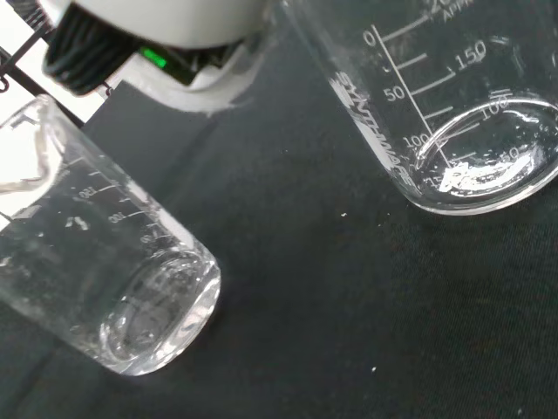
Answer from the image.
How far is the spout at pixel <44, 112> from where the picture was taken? 17.7 cm
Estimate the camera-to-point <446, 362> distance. 15.0 cm
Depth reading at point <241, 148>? 31.3 cm
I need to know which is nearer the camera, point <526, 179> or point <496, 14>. point <496, 14>
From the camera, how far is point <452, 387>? 14.4 cm
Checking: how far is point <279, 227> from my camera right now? 23.8 cm
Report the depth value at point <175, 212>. 30.5 cm
